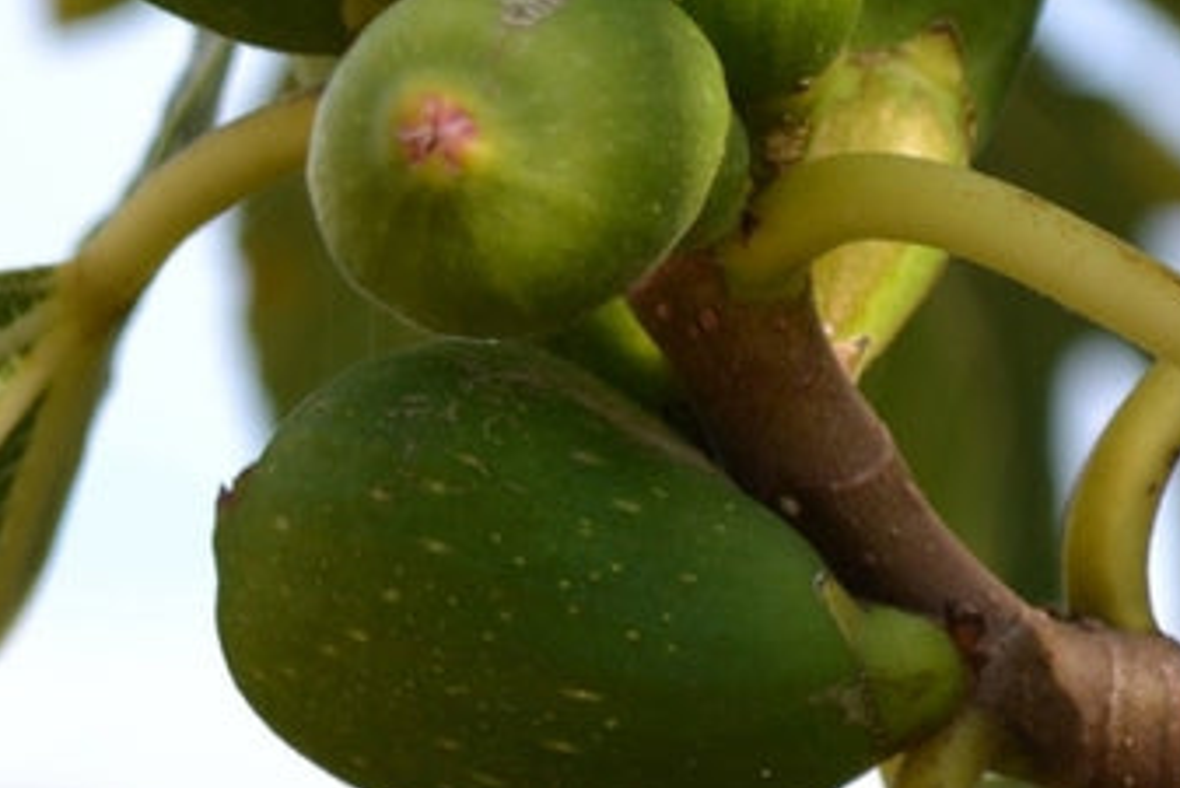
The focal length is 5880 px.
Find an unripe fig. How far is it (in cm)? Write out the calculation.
Position in the image: (547, 614)
Opposite edges: (218, 509), (933, 726)
Size in the image = sqrt((933 - 218)^2 + (726 - 509)^2) = 747 px
True size: about 5.0 cm
Depth = focal length * true size / size in the image = 5880 * 5.0 / 747 = 39.4 cm
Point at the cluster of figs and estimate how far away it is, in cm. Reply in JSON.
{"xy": [551, 99], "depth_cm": 37.3}
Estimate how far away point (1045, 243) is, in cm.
40.8
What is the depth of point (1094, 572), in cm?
44.5
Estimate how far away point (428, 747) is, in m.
0.40
